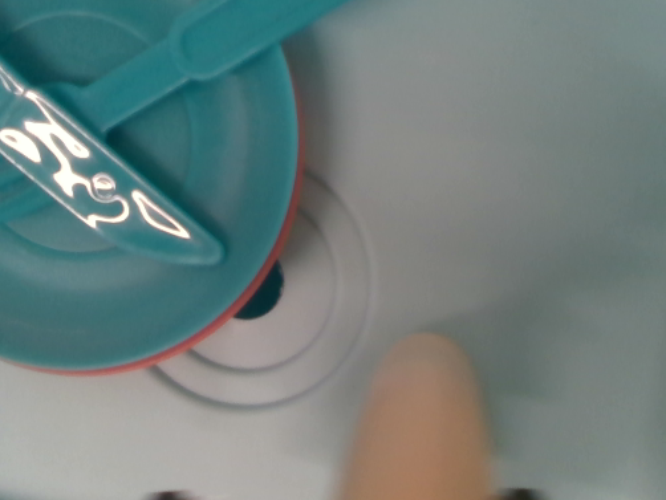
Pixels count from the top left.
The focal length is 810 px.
Depth reading at the sink seen at x=555, y=112? Reply in plain English. The sink seen at x=555, y=112 appears at a camera distance of 17.0 centimetres.
Are the camera and pixel x=239, y=455 separated by more than 10 centimetres? (Y/N) Y
Straight-line distance, pixel x=239, y=455 to the sink seen at x=555, y=112? Reply in plain English. The sink seen at x=555, y=112 lies at a distance from pixel x=239, y=455 of about 10.4 centimetres.
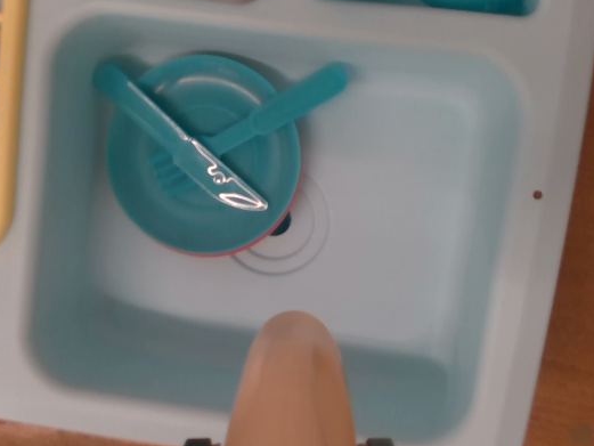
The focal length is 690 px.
Depth reading at pixel x=45, y=144? Reply in plain English. Pixel x=45, y=144 appears at a camera distance of 30.7 centimetres.
Are the camera and the teal plate seen at x=151, y=196 separated by more than 20 centimetres? (Y/N) Y
Straight-line distance, the sink seen at x=493, y=288 to the teal plate seen at x=151, y=196? Reply in plain English. The teal plate seen at x=151, y=196 lies at a distance from the sink seen at x=493, y=288 of about 17.2 centimetres.
